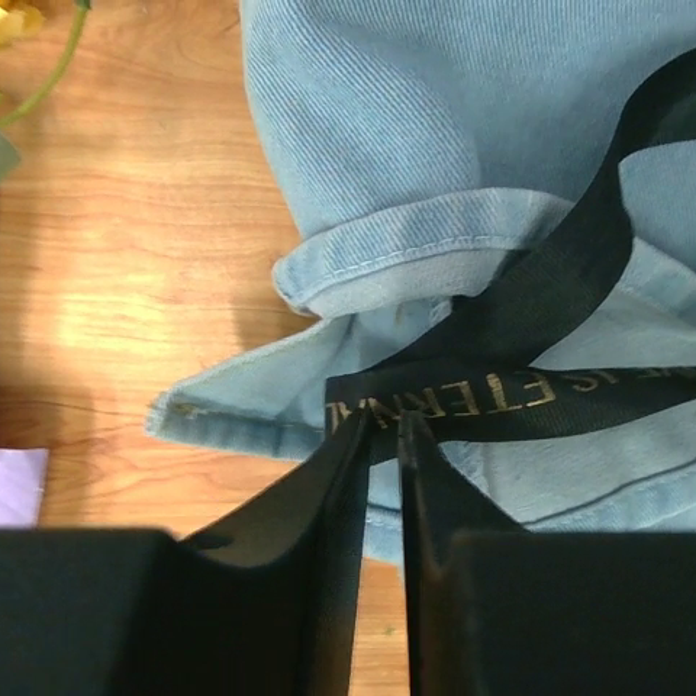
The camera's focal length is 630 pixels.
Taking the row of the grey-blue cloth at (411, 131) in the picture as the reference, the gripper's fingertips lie below it.
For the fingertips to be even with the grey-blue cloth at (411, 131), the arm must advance 1.6 inches.
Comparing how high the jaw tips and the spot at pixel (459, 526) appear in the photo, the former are higher.
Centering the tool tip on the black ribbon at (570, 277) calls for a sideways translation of 1.6 inches right.
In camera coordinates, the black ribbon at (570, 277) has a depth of 5.3 inches.
